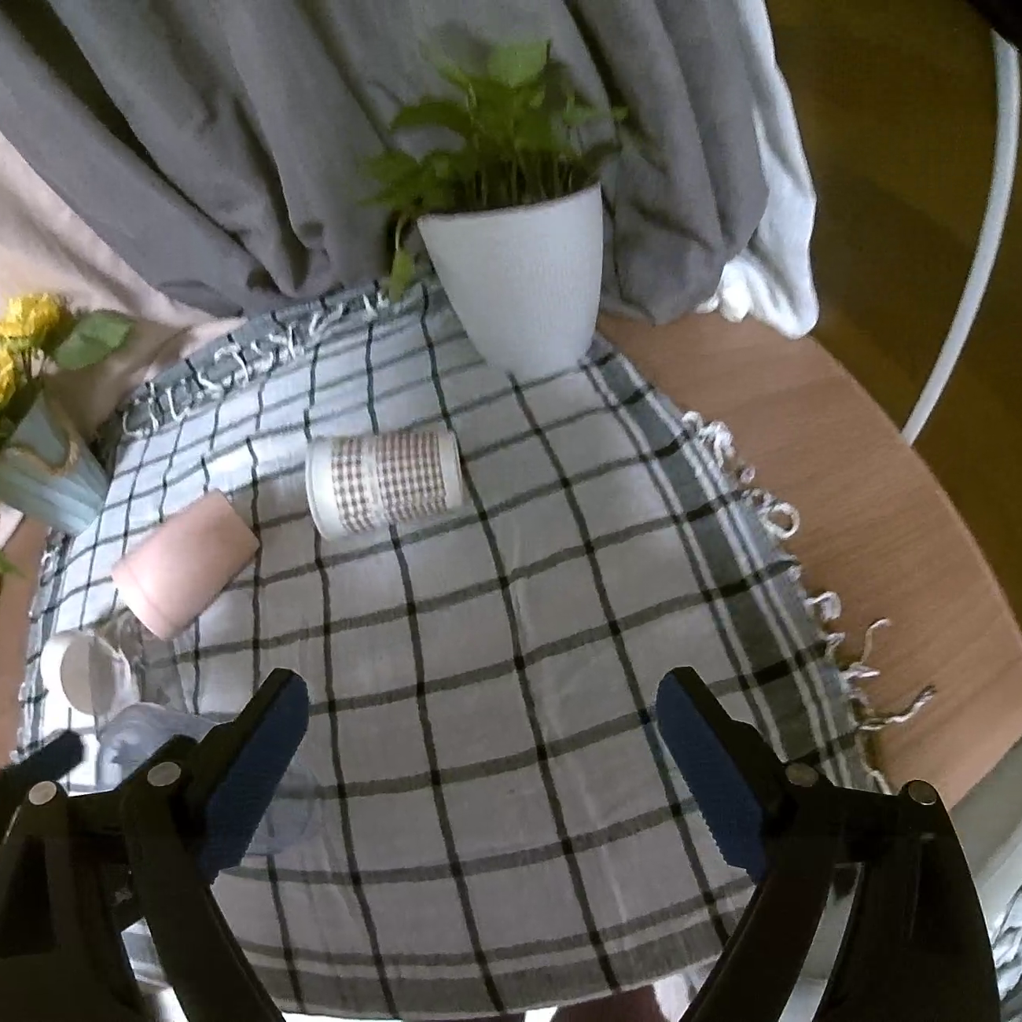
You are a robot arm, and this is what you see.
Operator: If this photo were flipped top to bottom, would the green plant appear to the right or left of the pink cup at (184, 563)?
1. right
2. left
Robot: 1.
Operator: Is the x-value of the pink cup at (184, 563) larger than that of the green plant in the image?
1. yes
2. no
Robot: 2.
